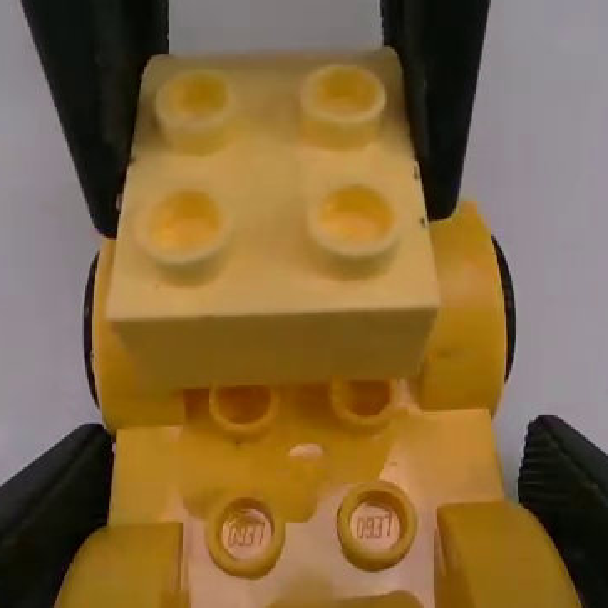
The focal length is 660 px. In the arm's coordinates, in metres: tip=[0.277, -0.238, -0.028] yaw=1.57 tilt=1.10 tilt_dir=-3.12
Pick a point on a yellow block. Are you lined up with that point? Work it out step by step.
Yellow block: pixel (278, 298)
Where the gripper would land if it went straight down: (320, 457)
Error right in the image ≈ -0.002 m
Error up in the image ≈ 0.003 m
Image right, in the arm's axes = (cos(yaw), sin(yaw)) = (cos(1.57), sin(1.57)) = (0.001, 1.000)
Image up, in the arm's axes = (-sin(yaw), cos(yaw)) = (-1.000, 0.001)
Move = error right * image right + error up * image up = -0.002 * (0.001, 1.000) + 0.003 * (-1.000, 0.001) = (-0.003, -0.002) m
Goal = tip + move = (0.277, -0.238) + (-0.003, -0.002) = (0.274, -0.240) m
Length of the move = sqrt((-0.003)^2 + (-0.002)^2) = 0.004 m
Lined up (within 0.02 m)? 0.004 < 0.02, so yes
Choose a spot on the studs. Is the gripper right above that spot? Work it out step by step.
Studs: pixel (242, 409)
Where the gripper would land if it went straight down: (320, 457)
Error right in the image ≈ -0.009 m
Error up in the image ≈ 0.002 m
Image right, in the arm's axes = (cos(yaw), sin(yaw)) = (cos(1.57), sin(1.57)) = (0.001, 1.000)
Image up, in the arm's axes = (-sin(yaw), cos(yaw)) = (-1.000, 0.001)
Move = error right * image right + error up * image up = -0.009 * (0.001, 1.000) + 0.002 * (-1.000, 0.001) = (-0.002, -0.009) m
Goal = tip + move = (0.277, -0.238) + (-0.002, -0.009) = (0.275, -0.247) m
Length of the move = sqrt((-0.002)^2 + (-0.009)^2) = 0.009 m
Lined up (within 0.02 m)? 0.009 < 0.02, so yes
